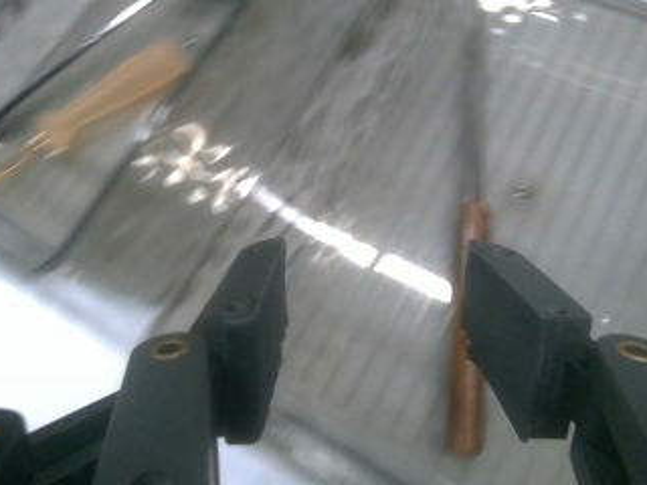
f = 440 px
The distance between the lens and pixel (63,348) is 20 cm.
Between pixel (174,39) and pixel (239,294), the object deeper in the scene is pixel (174,39).
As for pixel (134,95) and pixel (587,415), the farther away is pixel (134,95).
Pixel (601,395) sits 6 cm from the camera.
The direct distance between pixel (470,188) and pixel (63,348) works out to 20 cm.
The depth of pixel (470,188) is 20 cm.
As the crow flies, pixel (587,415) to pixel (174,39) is 26 cm.
